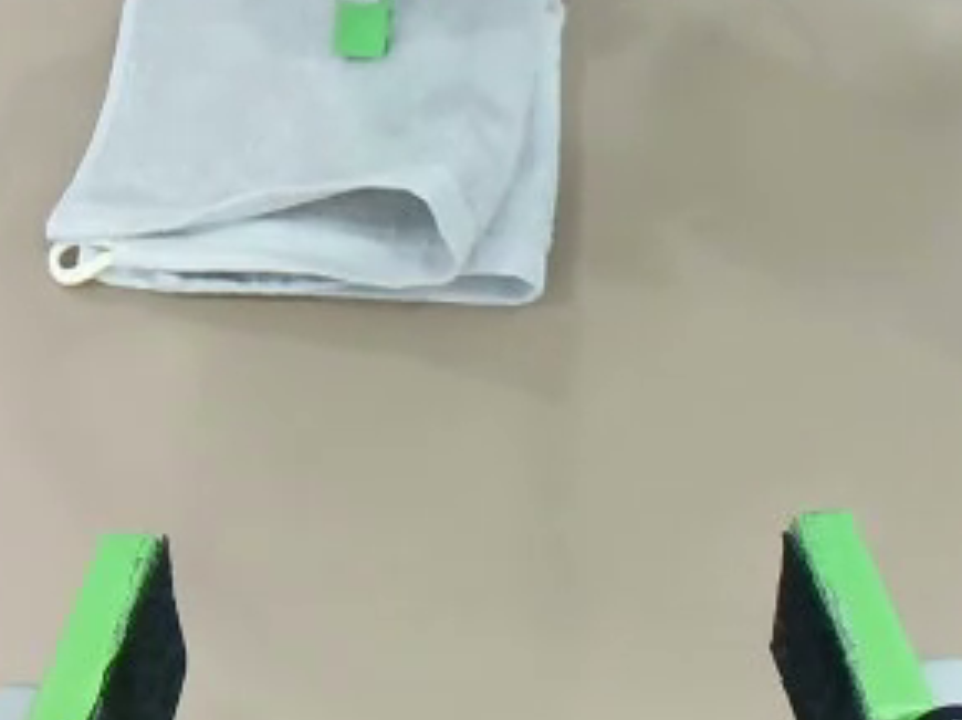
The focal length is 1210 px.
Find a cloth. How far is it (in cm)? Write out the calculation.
Location: (257, 164)
Edges: (105, 113), (559, 131)
Apparent span = sqrt((559 - 105)**2 + (131 - 113)**2) = 454 px
True span ~ 20.0 cm
Distance = focal length * true span / apparent span = 1210 * 20.0 / 454 = 53.3 cm
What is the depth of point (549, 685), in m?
0.39
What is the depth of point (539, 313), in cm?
46.3
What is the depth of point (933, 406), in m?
0.44
